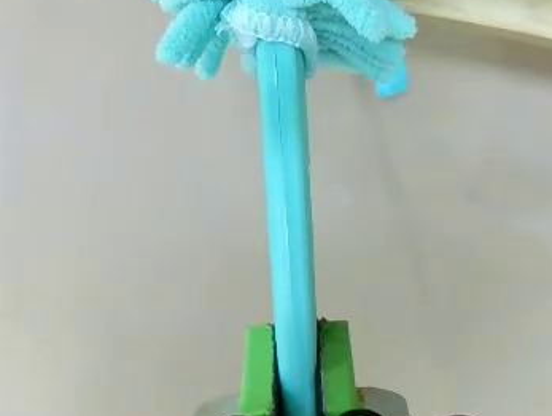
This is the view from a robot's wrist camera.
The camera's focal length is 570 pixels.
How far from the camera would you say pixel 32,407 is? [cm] 46.6cm.
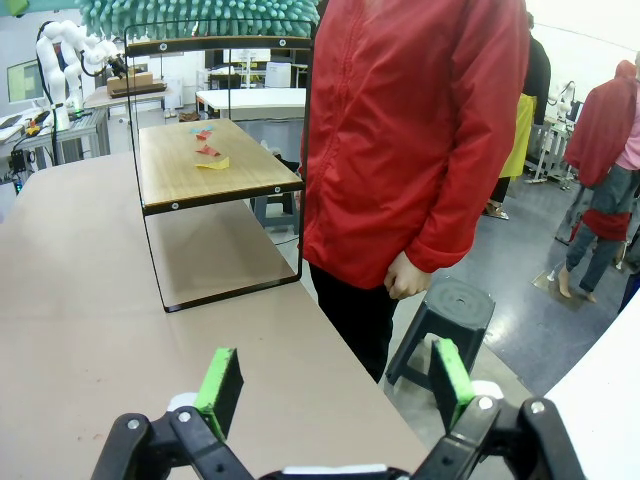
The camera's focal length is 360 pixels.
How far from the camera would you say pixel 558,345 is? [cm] 147.0cm.
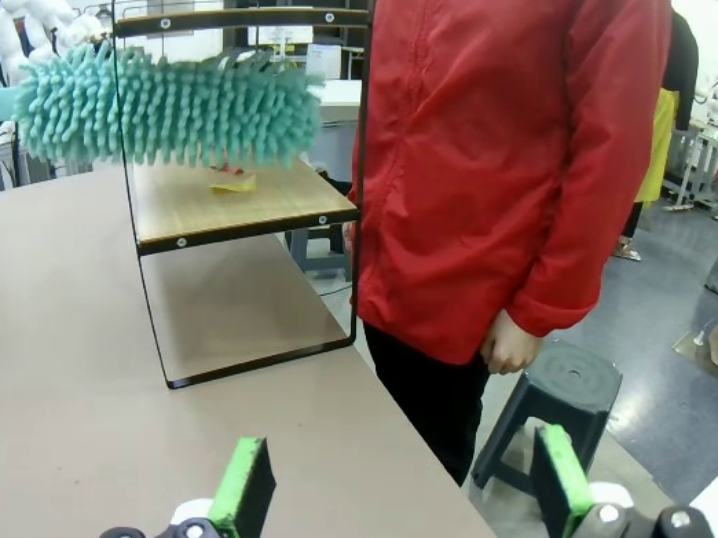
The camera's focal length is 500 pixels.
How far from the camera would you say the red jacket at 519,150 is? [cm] 49.9cm.
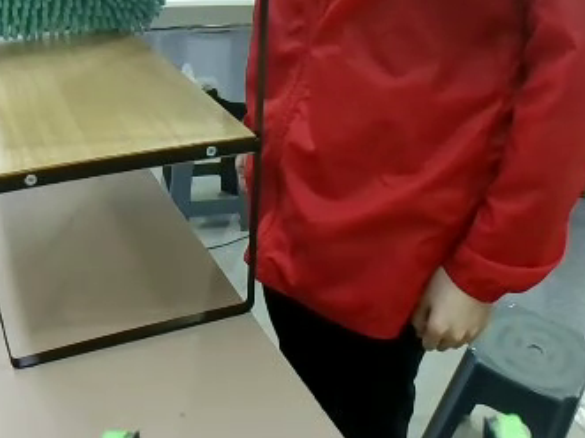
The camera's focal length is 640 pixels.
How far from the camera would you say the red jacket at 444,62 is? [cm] 52.4cm.
